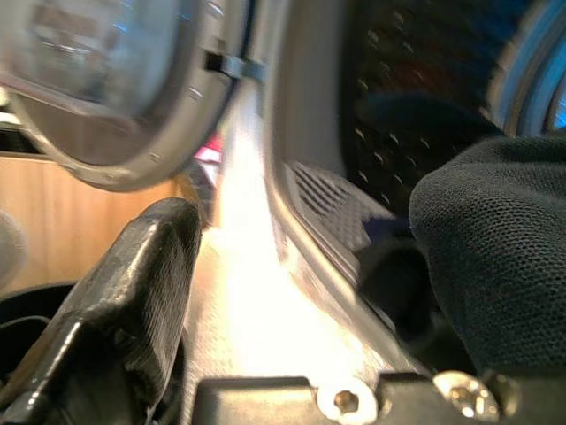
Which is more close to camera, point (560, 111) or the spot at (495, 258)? The spot at (495, 258).
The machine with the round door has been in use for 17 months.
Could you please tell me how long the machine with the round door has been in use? The machine has been in use for 17 months.
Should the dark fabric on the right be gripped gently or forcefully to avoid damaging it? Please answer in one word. Gently
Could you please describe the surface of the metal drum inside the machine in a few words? Dotted with small holes or bumps
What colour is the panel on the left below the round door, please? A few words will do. Light orange-brown
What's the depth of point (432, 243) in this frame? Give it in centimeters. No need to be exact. 10 cm.
